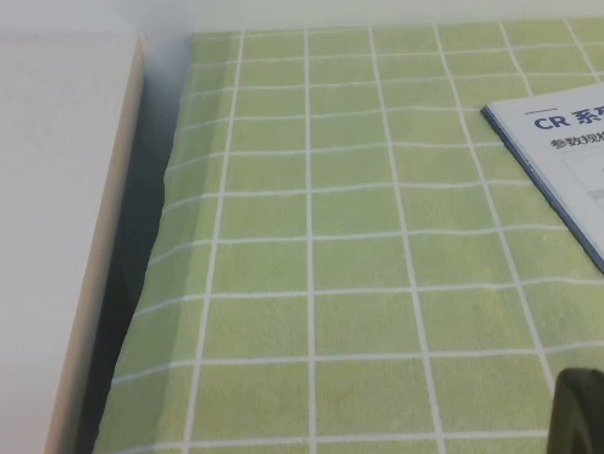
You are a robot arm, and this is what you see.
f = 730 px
the spot at pixel (572, 398) compared to the spot at pixel (503, 194), nearer ... the spot at pixel (572, 398)
the spot at pixel (204, 57) depth estimate ... 526 millimeters
distance from camera to the spot at pixel (266, 180) ... 413 millimeters
far object the spot at pixel (118, 53) vs the spot at pixel (597, 245) ... the spot at pixel (118, 53)
the spot at pixel (392, 198) z-depth ... 397 millimeters
true distance the spot at pixel (204, 57) to the spot at pixel (266, 180) ... 154 millimeters
estimated 3D distance, the spot at pixel (118, 53) to the spot at pixel (572, 398) ... 492 millimeters
